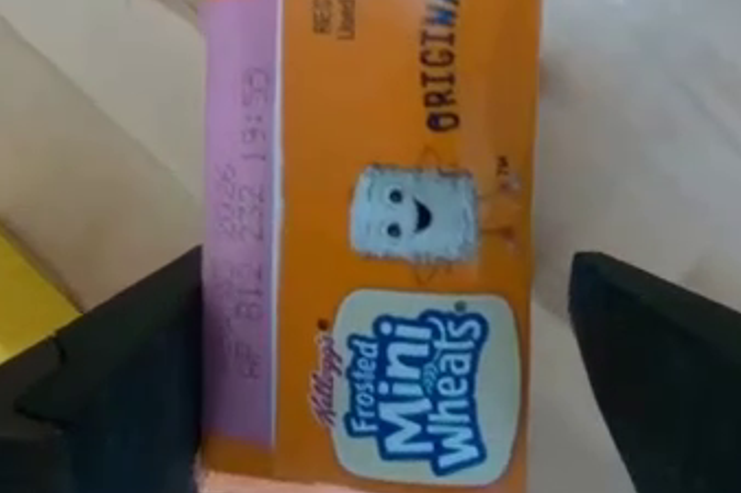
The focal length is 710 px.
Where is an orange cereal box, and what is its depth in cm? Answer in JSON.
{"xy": [369, 25], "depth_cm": 7.8}
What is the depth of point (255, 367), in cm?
8.4
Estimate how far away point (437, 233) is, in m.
0.078
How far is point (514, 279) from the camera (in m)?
0.078
